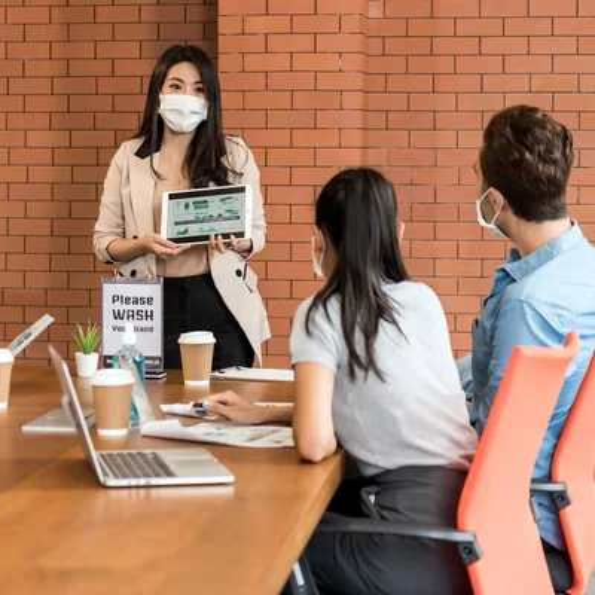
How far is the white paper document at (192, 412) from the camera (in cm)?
295.9
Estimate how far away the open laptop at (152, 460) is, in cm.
218.9
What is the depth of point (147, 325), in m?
3.520
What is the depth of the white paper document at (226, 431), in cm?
262.5
